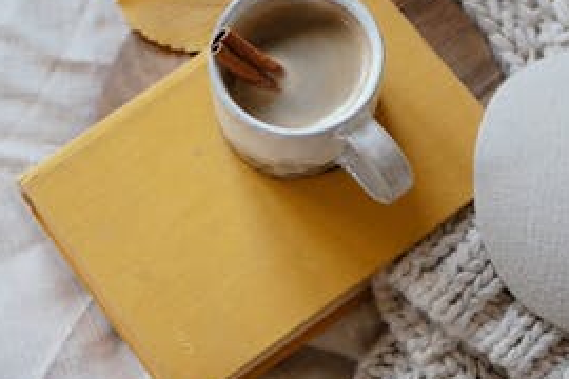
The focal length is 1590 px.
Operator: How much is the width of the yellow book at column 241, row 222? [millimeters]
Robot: My estimate is 152 millimeters.
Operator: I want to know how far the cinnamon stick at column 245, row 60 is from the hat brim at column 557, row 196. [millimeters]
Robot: Looks like 173 millimeters.
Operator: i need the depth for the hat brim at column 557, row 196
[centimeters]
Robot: Looks like 79.2 centimeters.
